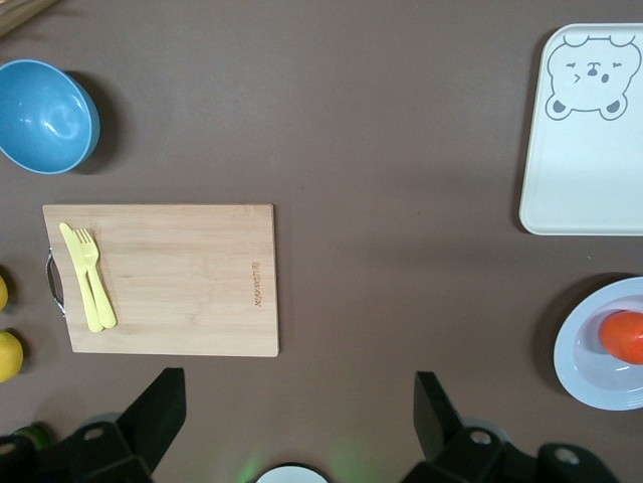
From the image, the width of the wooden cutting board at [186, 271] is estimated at 33 cm.
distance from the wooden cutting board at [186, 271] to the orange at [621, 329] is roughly 63 cm
